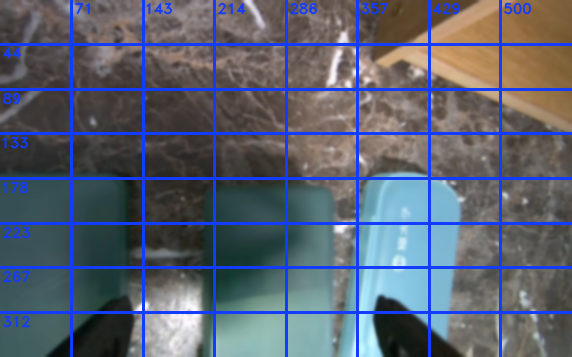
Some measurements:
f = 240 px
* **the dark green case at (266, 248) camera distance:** 4.8 inches
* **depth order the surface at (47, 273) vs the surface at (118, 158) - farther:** the surface at (118, 158)
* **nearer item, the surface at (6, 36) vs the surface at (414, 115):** the surface at (6, 36)
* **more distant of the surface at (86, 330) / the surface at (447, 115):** the surface at (447, 115)
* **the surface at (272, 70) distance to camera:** 5.9 inches
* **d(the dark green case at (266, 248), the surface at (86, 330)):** 2.9 inches
